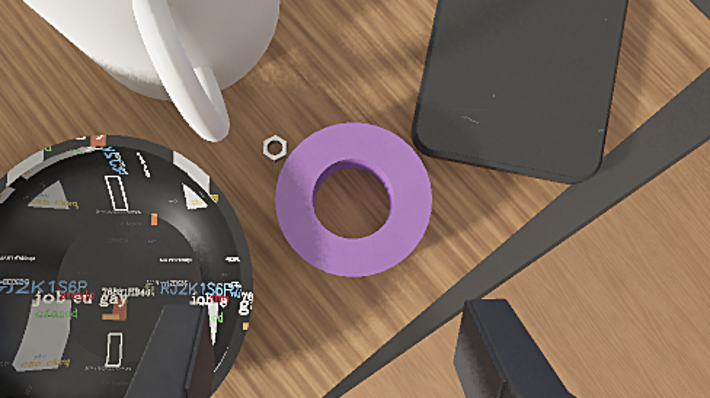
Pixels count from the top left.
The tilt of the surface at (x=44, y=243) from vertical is 51 deg.
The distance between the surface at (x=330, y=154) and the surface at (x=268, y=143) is 32 mm.
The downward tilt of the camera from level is 82 deg.
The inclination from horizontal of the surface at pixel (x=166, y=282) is 0 deg.
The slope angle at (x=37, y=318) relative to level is 39 deg.
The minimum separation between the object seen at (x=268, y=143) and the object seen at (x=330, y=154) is 5 mm.
